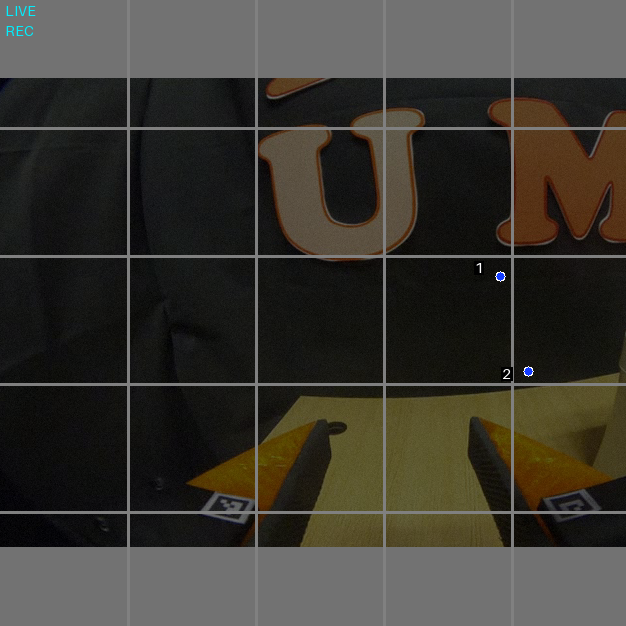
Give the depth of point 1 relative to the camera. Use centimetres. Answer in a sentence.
I'd say 53.2 centimetres.
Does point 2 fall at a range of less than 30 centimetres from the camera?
no
